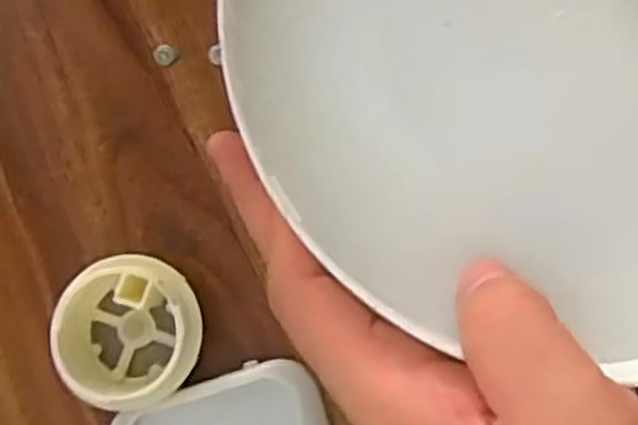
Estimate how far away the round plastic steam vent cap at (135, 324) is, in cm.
25.7
